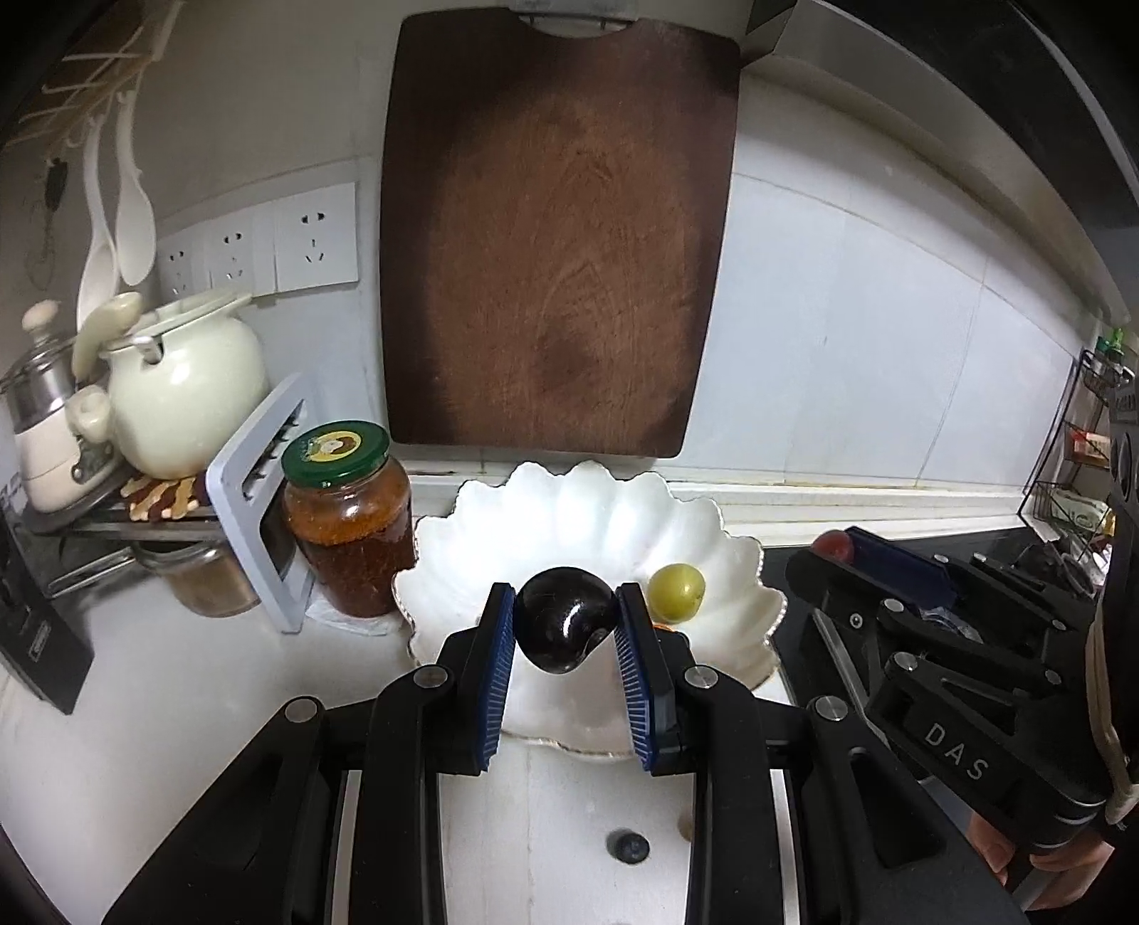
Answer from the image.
Pick the nearer of the brown cutting board near (555, 242) and the white scalloped bowl near (740, 569).
Answer: The brown cutting board.
Depth comparison between the green-lidded jar near (349, 519) and the glossy dark purple plum near (565, 626): which is farther?
Answer: The green-lidded jar.
Can you estimate how wide the glossy dark purple plum near (565, 626) actually is?
Answer: 29mm.
Which is nearer to us in this shot, the white rack near (256, 498) or the green fruit near (676, 585)?
Answer: The white rack.
Between the glossy dark purple plum near (565, 626) and the green fruit near (676, 585), what's the distance?
Answer: 241mm.
